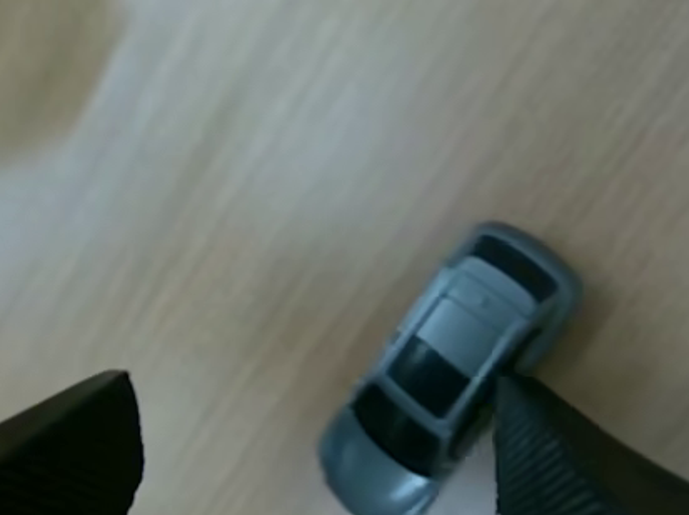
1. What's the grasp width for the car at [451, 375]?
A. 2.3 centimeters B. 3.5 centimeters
A
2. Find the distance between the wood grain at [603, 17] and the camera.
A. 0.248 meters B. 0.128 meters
B
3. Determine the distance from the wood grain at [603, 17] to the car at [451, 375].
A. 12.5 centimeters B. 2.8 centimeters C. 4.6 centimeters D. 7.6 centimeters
D
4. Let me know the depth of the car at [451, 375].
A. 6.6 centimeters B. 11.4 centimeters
B
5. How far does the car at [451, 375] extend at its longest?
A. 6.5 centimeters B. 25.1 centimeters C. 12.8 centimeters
A
